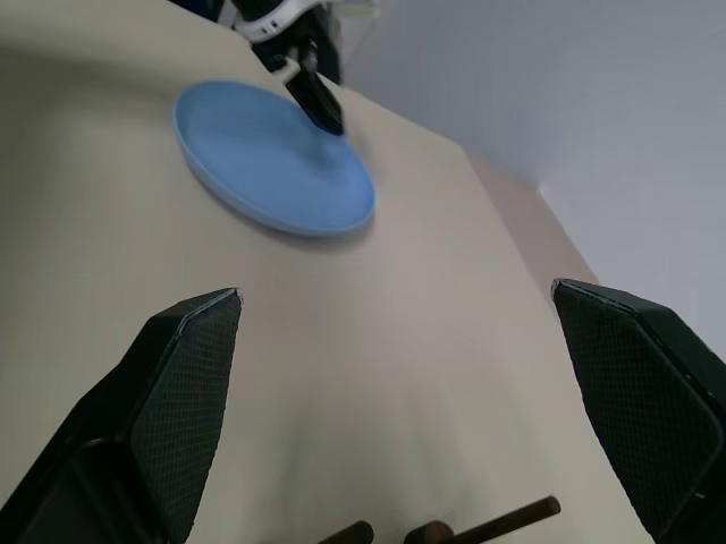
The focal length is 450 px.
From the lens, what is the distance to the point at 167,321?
0.073m

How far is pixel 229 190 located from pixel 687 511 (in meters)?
0.315

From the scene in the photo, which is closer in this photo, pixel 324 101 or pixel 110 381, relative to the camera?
pixel 110 381

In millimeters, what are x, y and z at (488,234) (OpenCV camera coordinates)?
(173, -50, 591)

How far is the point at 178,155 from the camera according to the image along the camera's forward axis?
34.7 centimetres

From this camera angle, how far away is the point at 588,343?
0.285ft

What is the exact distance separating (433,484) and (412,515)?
2.9 centimetres

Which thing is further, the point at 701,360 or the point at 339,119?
the point at 339,119

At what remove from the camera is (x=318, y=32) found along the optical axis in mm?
354

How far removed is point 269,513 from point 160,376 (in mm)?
184

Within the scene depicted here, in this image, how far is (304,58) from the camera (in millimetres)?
361

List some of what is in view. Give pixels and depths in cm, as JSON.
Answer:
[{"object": "blue plate", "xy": [273, 158], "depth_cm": 41.3}]

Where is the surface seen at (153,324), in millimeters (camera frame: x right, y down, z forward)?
(-33, 9, 73)

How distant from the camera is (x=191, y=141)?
35.7 cm

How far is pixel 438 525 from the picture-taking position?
0.245 m

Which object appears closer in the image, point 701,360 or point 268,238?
point 701,360

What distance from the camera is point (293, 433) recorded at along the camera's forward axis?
250 mm

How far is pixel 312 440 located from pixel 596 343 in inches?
7.91
